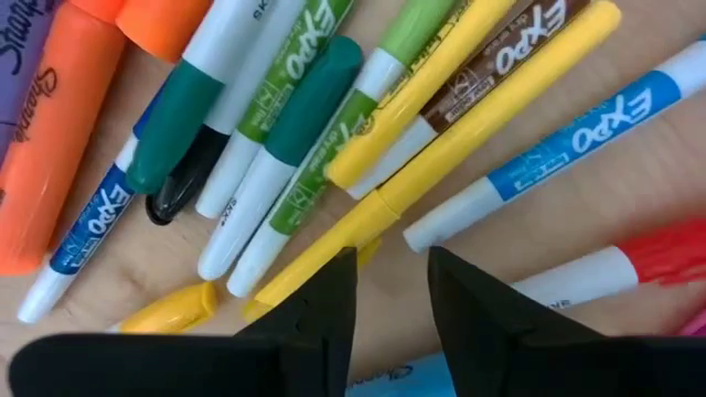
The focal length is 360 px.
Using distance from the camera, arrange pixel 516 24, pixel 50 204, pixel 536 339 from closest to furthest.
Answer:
pixel 536 339, pixel 516 24, pixel 50 204

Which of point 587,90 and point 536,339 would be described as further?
point 587,90

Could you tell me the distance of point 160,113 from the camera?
0.092 m

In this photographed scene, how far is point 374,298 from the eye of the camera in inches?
4.77

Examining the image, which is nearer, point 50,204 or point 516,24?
point 516,24

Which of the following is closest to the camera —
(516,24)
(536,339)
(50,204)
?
(536,339)

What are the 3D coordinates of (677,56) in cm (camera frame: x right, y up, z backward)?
(8.1, 3.6, -8.9)

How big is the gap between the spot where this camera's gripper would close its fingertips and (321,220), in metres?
0.026

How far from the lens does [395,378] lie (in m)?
0.117

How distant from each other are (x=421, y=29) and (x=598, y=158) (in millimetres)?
63

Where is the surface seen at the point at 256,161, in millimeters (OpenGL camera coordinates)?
(-29, 11, -103)

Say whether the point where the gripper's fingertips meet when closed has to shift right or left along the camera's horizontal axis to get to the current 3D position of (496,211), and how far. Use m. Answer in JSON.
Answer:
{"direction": "right", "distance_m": 0.033}

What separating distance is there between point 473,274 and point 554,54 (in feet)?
0.191

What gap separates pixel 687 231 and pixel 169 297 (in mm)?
162

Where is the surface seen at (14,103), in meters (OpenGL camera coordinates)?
(-0.100, 0.029, -0.104)

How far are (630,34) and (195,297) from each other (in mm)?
153

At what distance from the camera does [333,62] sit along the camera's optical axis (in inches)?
3.67

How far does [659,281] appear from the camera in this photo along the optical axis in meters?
0.101

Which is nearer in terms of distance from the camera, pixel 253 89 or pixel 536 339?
pixel 536 339

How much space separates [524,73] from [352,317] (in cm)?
7.5

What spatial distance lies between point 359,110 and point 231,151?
0.039 metres

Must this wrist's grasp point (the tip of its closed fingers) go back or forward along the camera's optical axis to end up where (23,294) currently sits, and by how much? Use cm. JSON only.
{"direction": "forward", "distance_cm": 3.4}

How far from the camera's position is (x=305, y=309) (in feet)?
0.219

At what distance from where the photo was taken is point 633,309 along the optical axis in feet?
0.357

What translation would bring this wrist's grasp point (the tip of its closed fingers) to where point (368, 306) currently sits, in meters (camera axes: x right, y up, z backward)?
(-0.006, -0.018, -0.013)

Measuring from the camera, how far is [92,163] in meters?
0.126

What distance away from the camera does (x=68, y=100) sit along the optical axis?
101 mm
